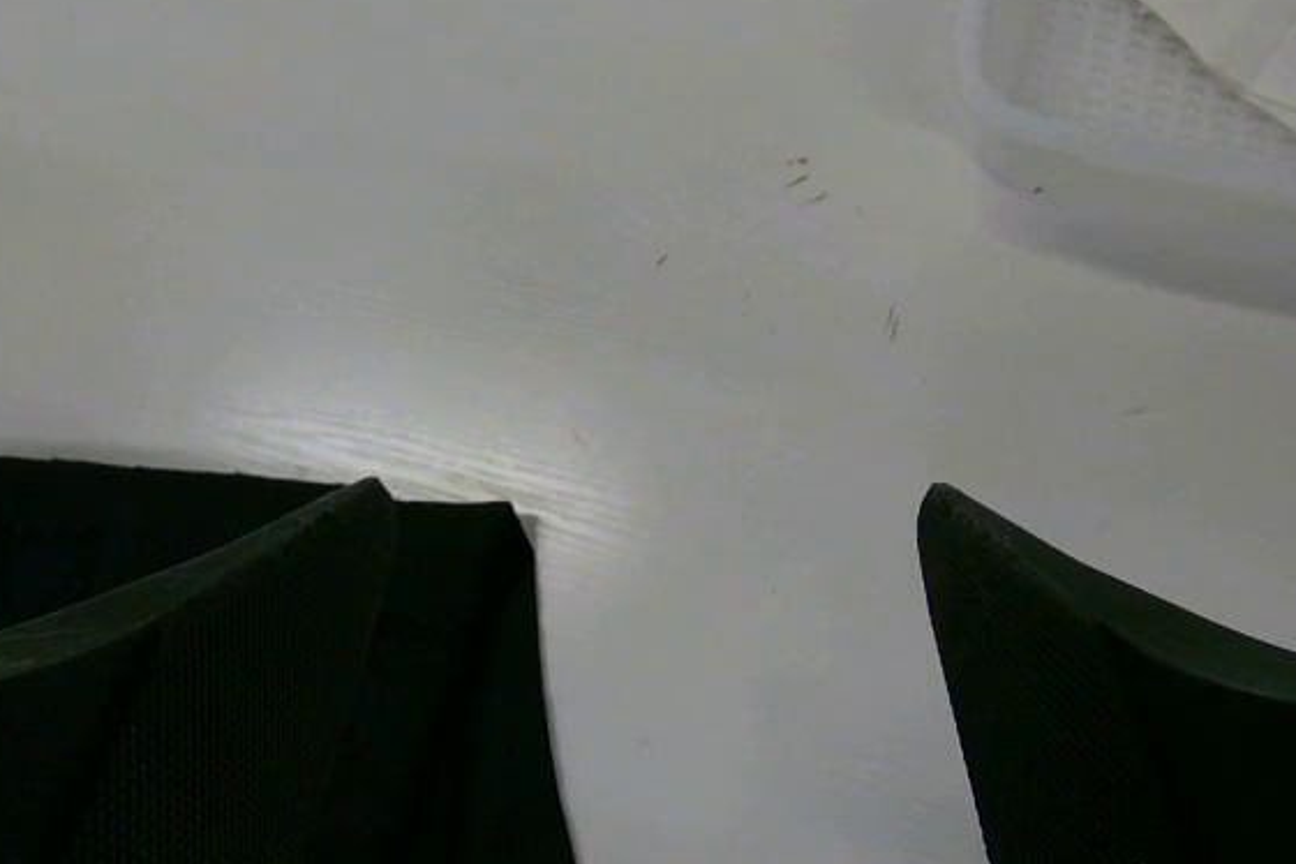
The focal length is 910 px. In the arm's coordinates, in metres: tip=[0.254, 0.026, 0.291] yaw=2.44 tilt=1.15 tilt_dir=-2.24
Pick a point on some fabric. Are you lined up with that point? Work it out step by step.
Fabric: pixel (440, 818)
Spot straight below the gripper: (724, 590)
Error right in the picture: about -0.122 m
Error up in the picture: about -0.098 m
Picture right, in the arm's axes = (cos(yaw), sin(yaw)) = (cos(2.44), sin(2.44)) = (-0.764, 0.645)
Picture up, in the arm's axes = (-sin(yaw), cos(yaw)) = (-0.645, -0.764)
Move = error right * picture right + error up * picture up = -0.122 * (-0.764, 0.645) + (-0.098) * (-0.645, -0.764) = (0.156, -0.004) m
Target = tip + move = (0.254, 0.026) + (0.156, -0.004) = (0.410, 0.022) m
Length of the move = sqrt(0.156^2 + (-0.004)^2) = 0.156 m
Lined up (within 0.02 m)? 0.156 >= 0.02, so no
